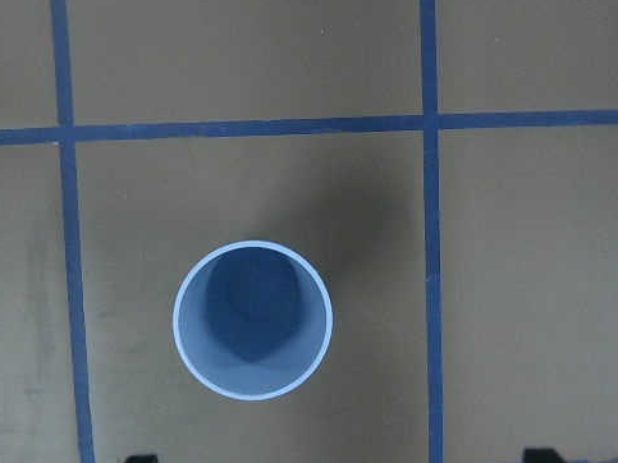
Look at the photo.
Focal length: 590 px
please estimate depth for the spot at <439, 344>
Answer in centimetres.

About 40 centimetres

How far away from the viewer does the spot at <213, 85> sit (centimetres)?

About 38 centimetres

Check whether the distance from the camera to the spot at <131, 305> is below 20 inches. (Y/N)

Y

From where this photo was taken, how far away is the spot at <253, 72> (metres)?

About 0.38 metres

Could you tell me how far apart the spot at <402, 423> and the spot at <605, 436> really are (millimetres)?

About 141 millimetres

